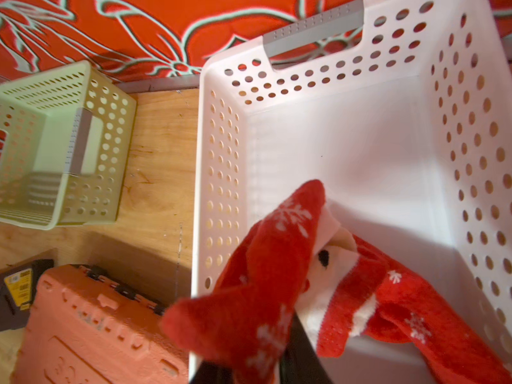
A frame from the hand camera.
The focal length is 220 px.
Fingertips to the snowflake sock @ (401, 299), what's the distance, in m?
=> 0.115 meters
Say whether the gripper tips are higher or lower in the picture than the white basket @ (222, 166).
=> lower
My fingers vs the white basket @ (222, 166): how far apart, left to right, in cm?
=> left 4.0 centimeters
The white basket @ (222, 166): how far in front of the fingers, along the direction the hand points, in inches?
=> 5.5 inches
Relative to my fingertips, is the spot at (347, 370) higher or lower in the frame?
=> lower
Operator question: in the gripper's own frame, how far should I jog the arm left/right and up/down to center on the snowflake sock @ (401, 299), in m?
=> right 0.098 meters, down 0.045 meters
